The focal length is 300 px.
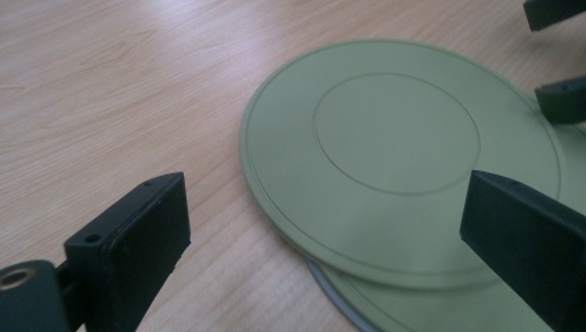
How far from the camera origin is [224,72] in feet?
0.68

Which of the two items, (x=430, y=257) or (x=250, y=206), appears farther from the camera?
(x=250, y=206)

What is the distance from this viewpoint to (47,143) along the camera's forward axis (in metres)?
0.18

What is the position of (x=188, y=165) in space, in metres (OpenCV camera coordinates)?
(-0.057, -0.001, 0.164)

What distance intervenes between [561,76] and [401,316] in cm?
20.1

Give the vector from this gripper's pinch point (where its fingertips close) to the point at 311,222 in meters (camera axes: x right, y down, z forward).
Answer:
(-0.002, 0.017, 0.016)

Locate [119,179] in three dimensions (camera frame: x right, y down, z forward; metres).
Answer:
(-0.093, 0.007, 0.160)

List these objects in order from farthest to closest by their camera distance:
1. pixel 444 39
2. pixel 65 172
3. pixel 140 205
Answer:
pixel 444 39
pixel 65 172
pixel 140 205

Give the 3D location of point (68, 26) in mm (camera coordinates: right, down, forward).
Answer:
(-188, -116, 248)

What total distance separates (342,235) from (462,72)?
0.13 meters

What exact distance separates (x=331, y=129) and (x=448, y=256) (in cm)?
8.0

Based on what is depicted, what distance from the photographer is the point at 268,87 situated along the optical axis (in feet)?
0.59

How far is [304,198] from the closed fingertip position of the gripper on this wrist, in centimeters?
2.4

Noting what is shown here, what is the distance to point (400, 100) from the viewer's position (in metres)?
0.17

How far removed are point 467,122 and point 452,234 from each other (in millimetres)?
68

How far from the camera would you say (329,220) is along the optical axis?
12.9cm

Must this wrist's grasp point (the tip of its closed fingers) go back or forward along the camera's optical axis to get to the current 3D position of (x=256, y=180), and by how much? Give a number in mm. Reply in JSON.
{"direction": "forward", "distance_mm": 30}

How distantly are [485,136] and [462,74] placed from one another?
0.05 meters

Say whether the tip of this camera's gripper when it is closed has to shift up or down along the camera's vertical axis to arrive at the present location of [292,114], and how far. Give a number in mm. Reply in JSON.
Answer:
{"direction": "up", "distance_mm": 36}

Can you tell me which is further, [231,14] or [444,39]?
[231,14]

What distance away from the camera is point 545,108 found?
15.5 cm

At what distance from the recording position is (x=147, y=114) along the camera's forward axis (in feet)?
0.61

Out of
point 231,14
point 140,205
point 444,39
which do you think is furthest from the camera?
point 231,14

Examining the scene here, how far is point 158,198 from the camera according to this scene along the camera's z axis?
0.07m

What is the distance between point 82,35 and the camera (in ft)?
0.79

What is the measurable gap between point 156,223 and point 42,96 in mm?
196

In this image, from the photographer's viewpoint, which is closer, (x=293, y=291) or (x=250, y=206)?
(x=293, y=291)
